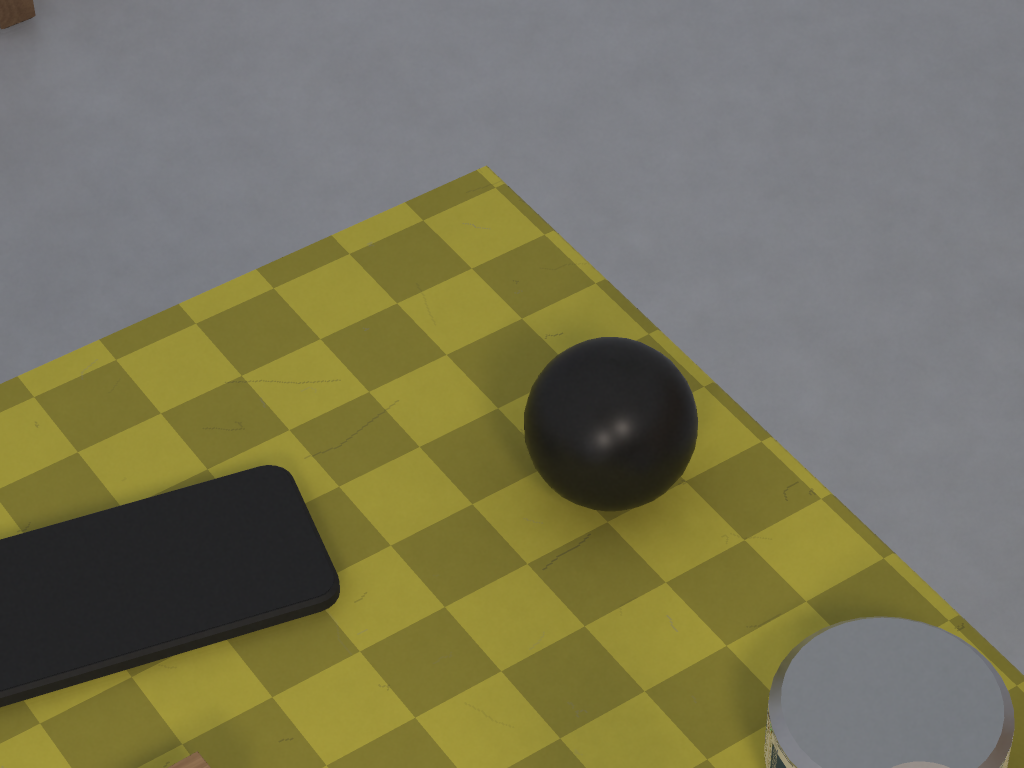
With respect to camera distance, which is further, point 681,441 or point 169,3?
point 169,3

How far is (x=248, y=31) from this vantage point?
2.54 metres

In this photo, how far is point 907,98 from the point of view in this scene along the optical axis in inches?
96.83

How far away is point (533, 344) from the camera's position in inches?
44.19

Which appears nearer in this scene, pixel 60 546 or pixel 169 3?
pixel 60 546

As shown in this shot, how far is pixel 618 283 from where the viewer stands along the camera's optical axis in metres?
2.29

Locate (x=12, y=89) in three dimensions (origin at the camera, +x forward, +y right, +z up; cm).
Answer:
(248.1, -45.5, 26.8)

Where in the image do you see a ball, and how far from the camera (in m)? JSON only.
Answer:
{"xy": [610, 424], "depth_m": 1.009}

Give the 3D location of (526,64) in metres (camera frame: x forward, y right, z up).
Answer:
(2.500, 0.013, 0.293)

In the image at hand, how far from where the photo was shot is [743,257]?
7.581ft

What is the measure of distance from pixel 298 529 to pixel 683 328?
1234 mm

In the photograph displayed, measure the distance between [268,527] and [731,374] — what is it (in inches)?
47.35

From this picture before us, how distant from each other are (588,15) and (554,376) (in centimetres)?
156.5

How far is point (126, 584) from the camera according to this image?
40.19 inches

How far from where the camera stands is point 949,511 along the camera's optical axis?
2.10m

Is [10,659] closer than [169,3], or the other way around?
[10,659]

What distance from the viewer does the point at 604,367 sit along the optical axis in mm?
1017

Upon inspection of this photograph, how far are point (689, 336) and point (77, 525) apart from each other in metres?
1.24
